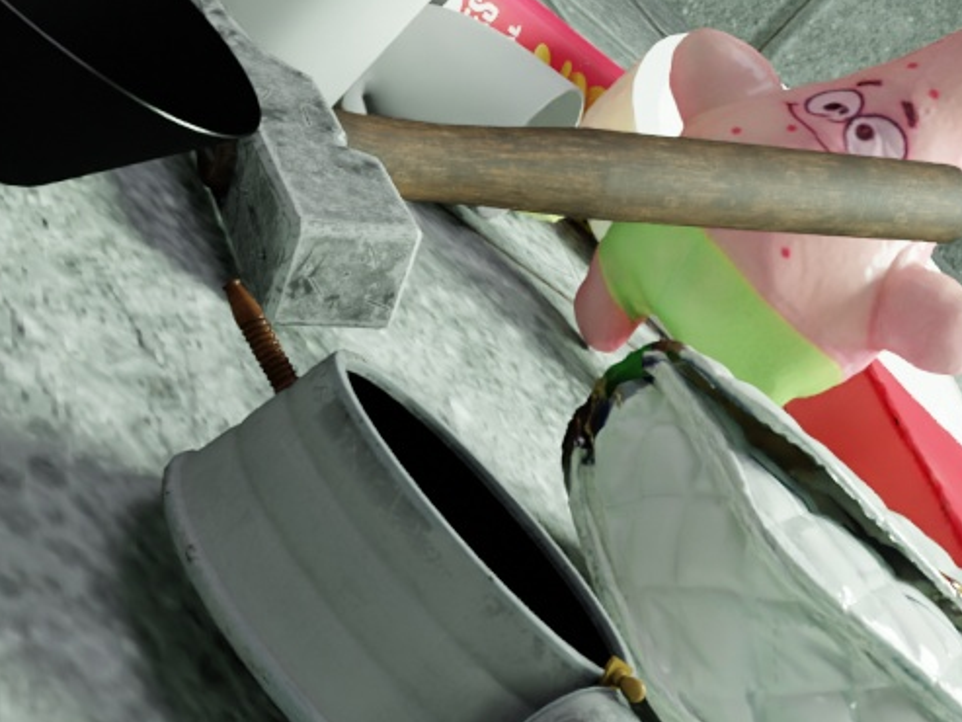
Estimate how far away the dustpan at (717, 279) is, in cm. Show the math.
Edge pixels: (652, 44), (958, 436)
Real size ≈ 26.7 cm
Size in pixels = √((958 − 652)² + (436 − 44)²) = 497 px
Focal length ≈ 1790 px
Distance from the camera = focal length × real size ÷ size in pixels = 1790 × 26.7 ÷ 497 = 96.2 cm
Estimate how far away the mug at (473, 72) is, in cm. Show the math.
Edge pixels: (368, 69), (586, 102)
Real size ≈ 9.6 cm
Size in pixels = √((586 − 368)² + (102 − 69)²) = 220 px
Distance from the camera = focal length × real size ÷ size in pixels = 1790 × 9.6 ÷ 220 = 78.1 cm
